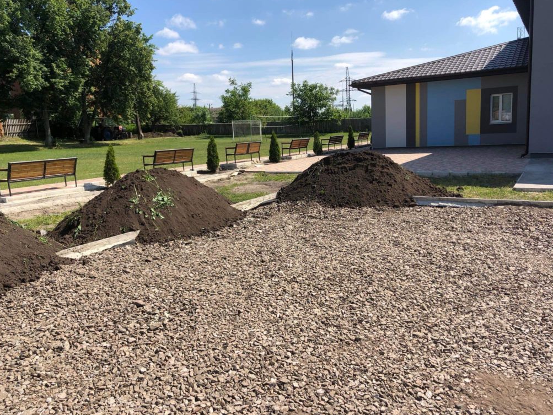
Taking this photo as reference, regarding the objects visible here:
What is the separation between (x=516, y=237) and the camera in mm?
6024

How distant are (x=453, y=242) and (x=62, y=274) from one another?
4.88 m

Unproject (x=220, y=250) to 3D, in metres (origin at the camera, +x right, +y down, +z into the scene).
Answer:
(-0.75, 0.58, 5.93)

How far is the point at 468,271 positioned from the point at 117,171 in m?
9.69

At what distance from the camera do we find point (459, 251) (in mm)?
5519

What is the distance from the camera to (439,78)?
67.6 ft

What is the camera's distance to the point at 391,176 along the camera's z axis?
28.9 ft

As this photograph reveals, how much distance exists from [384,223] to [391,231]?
1.58ft

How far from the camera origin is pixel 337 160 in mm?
9576

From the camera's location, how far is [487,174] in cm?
1141

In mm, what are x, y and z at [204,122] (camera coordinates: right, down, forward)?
(-9164, -10928, 56612)

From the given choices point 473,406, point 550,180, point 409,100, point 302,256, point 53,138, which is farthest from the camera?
point 53,138

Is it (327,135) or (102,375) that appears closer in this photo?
(102,375)

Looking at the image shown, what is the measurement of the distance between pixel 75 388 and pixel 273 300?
6.09ft

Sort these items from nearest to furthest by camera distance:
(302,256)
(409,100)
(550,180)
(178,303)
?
1. (178,303)
2. (302,256)
3. (550,180)
4. (409,100)

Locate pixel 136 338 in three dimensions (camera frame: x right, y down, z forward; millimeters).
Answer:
(-1130, 1054, 3570)

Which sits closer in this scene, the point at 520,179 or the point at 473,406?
the point at 473,406

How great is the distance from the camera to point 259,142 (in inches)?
735

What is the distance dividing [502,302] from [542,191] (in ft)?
19.3

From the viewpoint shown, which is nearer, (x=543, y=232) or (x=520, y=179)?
(x=543, y=232)

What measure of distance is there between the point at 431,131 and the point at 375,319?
1948 cm

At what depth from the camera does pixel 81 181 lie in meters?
13.8

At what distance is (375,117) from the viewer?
877 inches
